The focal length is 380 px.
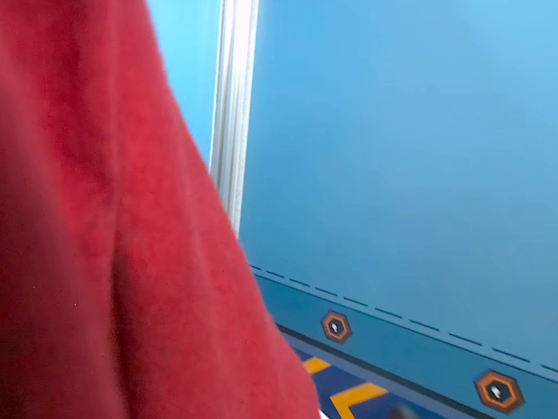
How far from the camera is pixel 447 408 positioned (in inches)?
20.10

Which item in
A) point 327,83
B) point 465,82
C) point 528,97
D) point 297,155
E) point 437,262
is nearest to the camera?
point 528,97

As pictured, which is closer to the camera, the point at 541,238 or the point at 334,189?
the point at 541,238

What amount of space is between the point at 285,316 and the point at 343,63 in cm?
37.0

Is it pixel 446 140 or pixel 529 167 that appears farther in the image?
pixel 446 140

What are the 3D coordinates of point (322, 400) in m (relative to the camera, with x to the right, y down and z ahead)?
(0.062, 0.277, 0.610)

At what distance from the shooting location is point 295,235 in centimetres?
60.7

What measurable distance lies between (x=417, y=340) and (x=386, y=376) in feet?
0.227

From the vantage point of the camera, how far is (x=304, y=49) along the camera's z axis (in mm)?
565

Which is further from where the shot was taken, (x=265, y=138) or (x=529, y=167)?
(x=265, y=138)

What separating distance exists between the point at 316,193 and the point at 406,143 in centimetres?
13.8

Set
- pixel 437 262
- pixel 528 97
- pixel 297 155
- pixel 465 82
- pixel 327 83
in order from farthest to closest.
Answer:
pixel 297 155 → pixel 327 83 → pixel 437 262 → pixel 465 82 → pixel 528 97

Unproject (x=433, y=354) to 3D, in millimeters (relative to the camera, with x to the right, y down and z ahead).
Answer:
(188, 170, 514)

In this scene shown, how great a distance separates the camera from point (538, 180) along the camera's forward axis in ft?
1.445

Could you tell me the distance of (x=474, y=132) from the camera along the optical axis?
1.530ft

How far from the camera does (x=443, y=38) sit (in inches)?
18.61

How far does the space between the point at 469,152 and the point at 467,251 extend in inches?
4.17

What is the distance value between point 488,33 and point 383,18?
11.8cm

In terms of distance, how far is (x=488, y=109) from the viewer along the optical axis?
456 mm

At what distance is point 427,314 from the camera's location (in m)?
0.513

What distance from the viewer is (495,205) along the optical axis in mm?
462

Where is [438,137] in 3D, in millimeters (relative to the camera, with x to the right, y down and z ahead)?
(183, -80, 486)

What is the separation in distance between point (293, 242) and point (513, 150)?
0.298 metres
